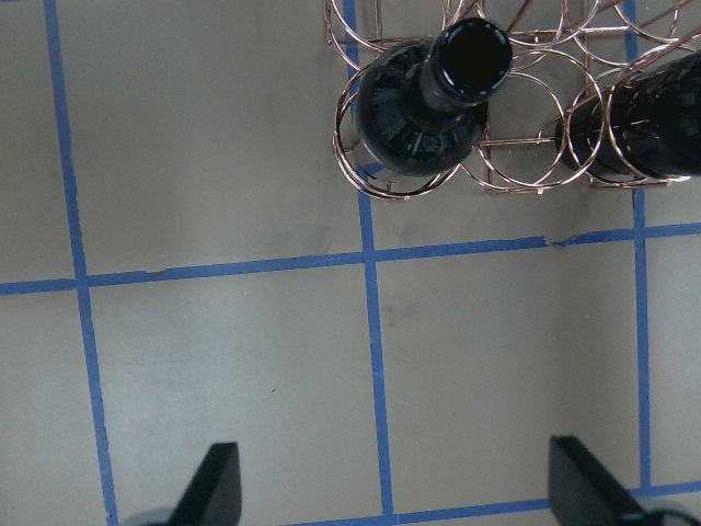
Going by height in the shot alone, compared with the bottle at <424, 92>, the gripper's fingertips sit lower.
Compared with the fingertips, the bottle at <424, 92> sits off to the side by 1.7 cm right.
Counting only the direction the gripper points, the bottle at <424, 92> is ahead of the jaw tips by 5.9 cm.
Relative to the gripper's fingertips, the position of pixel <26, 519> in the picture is lower.
